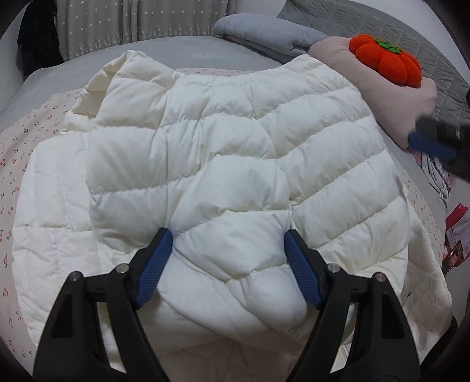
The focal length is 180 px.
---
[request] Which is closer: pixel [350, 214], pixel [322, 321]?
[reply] pixel [322, 321]
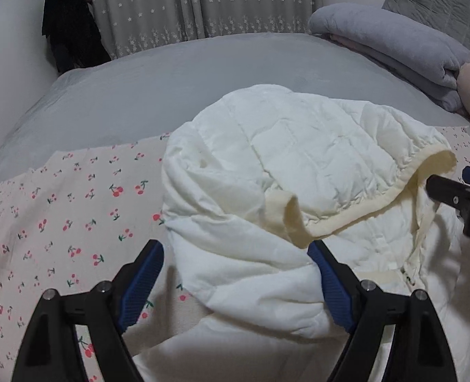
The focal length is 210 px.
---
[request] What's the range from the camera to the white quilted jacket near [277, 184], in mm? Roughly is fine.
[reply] about 130 mm
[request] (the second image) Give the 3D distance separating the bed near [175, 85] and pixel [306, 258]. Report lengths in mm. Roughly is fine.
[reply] about 390 mm
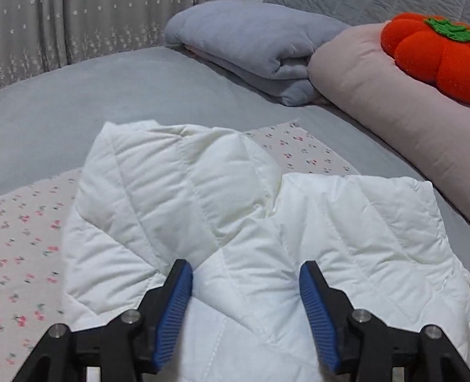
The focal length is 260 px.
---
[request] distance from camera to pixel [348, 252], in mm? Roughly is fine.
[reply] about 134 mm
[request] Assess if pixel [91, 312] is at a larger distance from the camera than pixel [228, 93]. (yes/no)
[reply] no
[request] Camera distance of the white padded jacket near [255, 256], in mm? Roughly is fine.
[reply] about 120 mm
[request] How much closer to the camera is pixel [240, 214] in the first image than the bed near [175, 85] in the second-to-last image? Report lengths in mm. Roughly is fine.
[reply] 264 mm
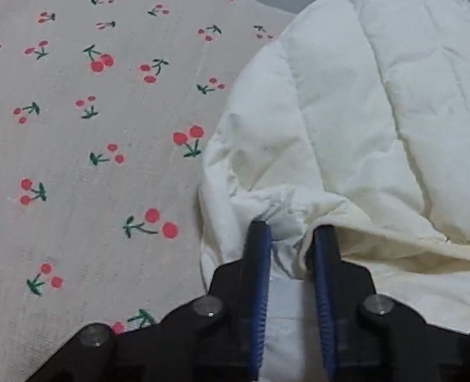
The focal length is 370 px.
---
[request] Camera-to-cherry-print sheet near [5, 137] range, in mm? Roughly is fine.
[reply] about 129 mm
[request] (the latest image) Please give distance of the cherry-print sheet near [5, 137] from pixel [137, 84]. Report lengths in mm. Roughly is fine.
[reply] about 63 mm
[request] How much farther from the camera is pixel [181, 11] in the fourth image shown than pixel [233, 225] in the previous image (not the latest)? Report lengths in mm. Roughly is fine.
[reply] 53 mm
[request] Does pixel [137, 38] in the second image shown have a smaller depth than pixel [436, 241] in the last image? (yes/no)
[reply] no
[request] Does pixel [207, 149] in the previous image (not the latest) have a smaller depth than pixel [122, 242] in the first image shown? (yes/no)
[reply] no
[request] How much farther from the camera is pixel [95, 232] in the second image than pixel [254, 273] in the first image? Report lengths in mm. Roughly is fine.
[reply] 70 mm
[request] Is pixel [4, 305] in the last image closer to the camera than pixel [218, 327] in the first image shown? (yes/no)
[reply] no
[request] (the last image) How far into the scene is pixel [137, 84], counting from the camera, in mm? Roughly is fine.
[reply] about 153 mm
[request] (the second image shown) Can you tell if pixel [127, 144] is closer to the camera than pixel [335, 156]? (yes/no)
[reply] no
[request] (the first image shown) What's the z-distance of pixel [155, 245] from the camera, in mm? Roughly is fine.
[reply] about 88 mm
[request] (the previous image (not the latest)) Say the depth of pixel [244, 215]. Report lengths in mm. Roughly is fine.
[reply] about 135 mm
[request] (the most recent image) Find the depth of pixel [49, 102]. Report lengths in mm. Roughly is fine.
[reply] about 141 mm
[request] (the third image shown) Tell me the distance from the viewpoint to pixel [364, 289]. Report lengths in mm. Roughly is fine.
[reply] about 121 mm
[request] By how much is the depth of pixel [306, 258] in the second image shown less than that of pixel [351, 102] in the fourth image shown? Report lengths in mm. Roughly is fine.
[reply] 31 mm
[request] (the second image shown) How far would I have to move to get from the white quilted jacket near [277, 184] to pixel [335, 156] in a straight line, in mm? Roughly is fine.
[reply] about 52 mm
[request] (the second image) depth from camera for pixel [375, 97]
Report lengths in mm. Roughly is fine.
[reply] about 313 mm
